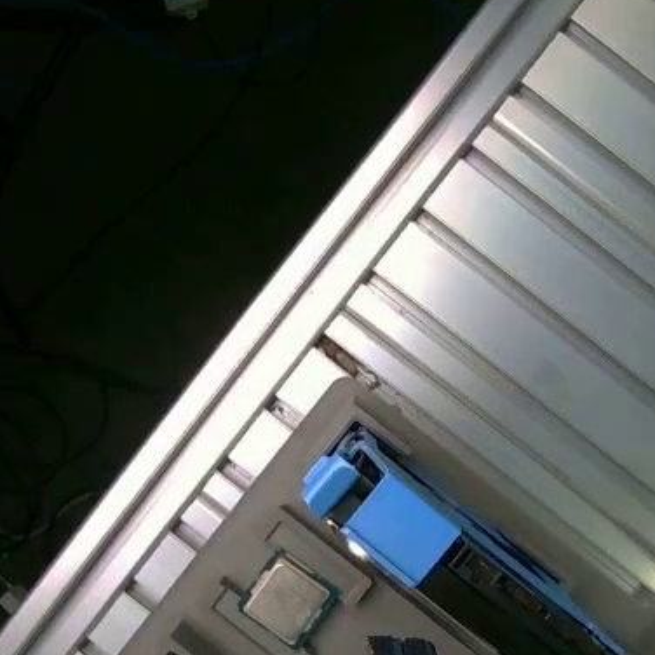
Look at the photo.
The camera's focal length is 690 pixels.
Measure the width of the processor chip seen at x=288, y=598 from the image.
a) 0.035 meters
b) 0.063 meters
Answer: a)
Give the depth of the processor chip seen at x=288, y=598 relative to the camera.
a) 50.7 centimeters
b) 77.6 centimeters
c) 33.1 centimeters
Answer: c)
